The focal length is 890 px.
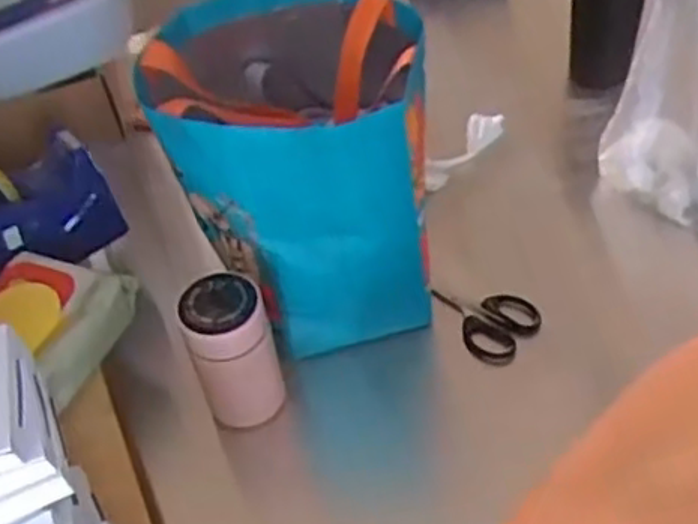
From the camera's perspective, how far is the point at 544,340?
2.561 feet

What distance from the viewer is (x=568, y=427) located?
80.1 centimetres

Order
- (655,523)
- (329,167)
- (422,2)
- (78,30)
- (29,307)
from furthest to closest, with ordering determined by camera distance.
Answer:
(422,2)
(78,30)
(29,307)
(329,167)
(655,523)

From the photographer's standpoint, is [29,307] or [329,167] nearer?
[329,167]

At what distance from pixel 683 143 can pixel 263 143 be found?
455mm

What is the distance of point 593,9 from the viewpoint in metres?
0.948

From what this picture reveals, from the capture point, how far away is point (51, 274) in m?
0.743

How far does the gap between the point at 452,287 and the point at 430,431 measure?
0.427 feet

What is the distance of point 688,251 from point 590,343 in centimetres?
14.1

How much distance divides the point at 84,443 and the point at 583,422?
429 mm

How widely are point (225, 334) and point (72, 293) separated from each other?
0.158 meters

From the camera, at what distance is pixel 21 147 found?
0.939m

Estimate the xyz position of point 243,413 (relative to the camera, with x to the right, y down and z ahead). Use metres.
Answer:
(-0.085, 0.122, 0.719)

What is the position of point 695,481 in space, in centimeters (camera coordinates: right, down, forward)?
(12.8, 8.1, 32.6)

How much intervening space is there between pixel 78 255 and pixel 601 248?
0.483 m

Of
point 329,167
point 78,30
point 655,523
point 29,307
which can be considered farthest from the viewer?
point 78,30

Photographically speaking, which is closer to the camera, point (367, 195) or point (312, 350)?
point (367, 195)

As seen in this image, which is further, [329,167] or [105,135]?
[105,135]

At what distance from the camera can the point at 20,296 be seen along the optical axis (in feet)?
2.357

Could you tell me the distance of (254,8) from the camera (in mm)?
741

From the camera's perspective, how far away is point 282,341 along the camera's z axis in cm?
76.6

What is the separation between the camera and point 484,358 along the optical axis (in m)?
0.782

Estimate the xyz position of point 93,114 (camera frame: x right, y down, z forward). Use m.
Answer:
(-0.259, -0.150, 0.911)
